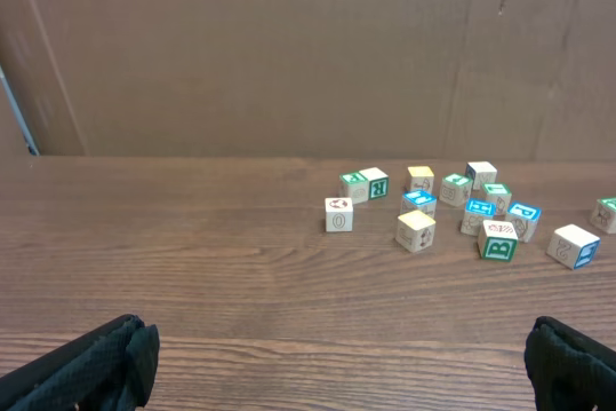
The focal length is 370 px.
Looking down the gripper's axis, the fingertips are behind the pale patterned cube at 338,205 by 313mm.
Considering the plain pale cube at 574,243 and the plain block at 455,194, the one nearest the gripper tips turns out to be the plain pale cube.
The lateral move that lines the hand up with the pale patterned cube at 338,205 is 12mm to the right.
